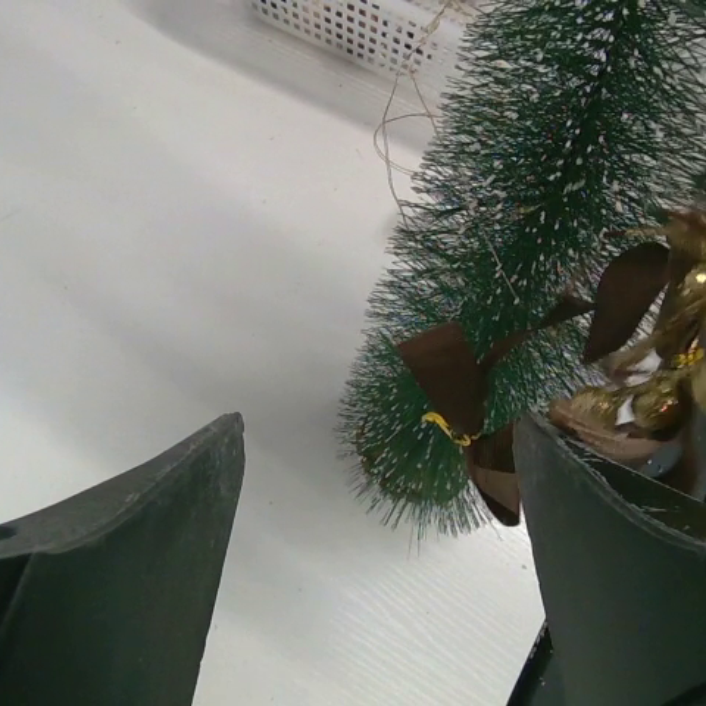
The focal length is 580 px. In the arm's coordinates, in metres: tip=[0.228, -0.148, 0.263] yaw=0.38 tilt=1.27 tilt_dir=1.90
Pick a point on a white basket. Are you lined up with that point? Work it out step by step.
White basket: at (384, 36)
Where the gripper would land, going straight down: (321, 528)
Offset right in the picture ≈ 0.033 m
Offset up in the picture ≈ 0.386 m
Picture right, in the arm's axes = (cos(yaw), sin(yaw)) = (cos(0.38), sin(0.38)) = (0.929, 0.371)
Picture up, in the arm's axes = (-sin(yaw), cos(yaw)) = (-0.371, 0.929)
Move = offset right * picture right + offset up * picture up = 0.033 * (0.929, 0.371) + 0.386 * (-0.371, 0.929) = (-0.113, 0.371) m
New position = tip + move = (0.228, -0.148) + (-0.113, 0.371) = (0.115, 0.223) m
Distance to move = sqrt((-0.113)^2 + 0.371^2) = 0.388 m
Lined up (within 0.02 m)? 0.388 >= 0.02, so no
